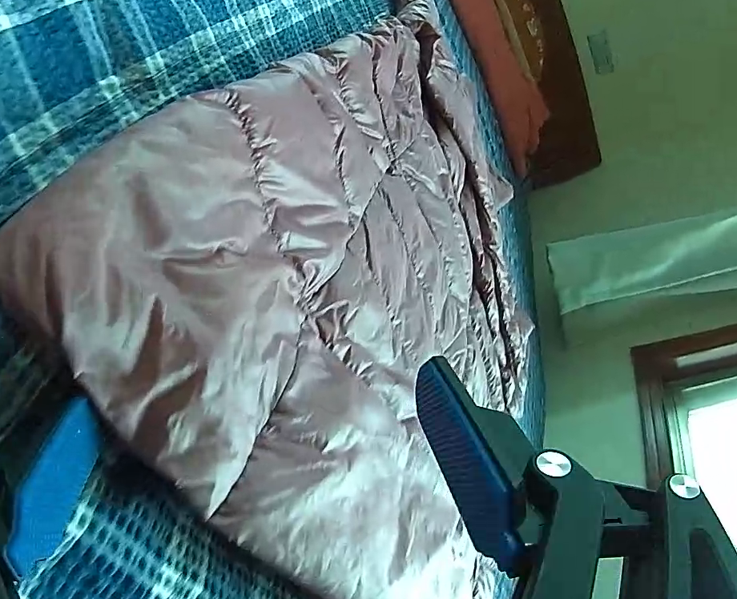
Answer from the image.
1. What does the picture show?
A shiny pink quilted item lies on a blue plaid surface in a room with a window, with a gripper's jaws in the foreground.
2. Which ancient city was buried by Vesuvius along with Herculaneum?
Pompeii was buried by the eruption of Vesuvius in AD 79.
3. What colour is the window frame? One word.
Brown
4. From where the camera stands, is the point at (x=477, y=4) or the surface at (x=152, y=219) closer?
The surface at (x=152, y=219).
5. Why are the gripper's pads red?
They aren't red; the gripper's pads are blue.
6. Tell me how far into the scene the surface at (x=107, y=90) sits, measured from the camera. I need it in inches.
4.6 in.
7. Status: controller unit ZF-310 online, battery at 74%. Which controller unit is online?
ZF-310
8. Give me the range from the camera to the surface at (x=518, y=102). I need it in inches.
57.4 in.
